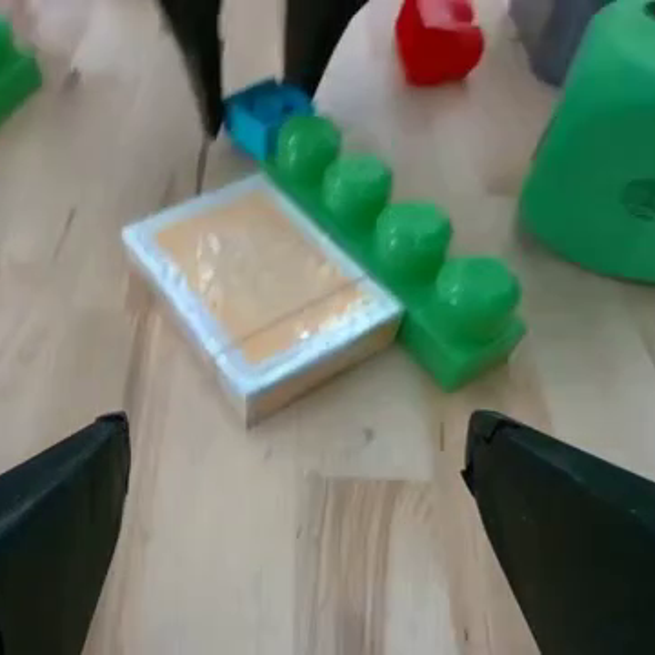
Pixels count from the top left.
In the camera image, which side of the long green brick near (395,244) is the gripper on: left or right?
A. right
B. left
B.
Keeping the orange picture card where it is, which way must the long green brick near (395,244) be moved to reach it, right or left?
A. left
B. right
A.
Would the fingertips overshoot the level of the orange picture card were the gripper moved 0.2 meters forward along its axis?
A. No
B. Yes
B.
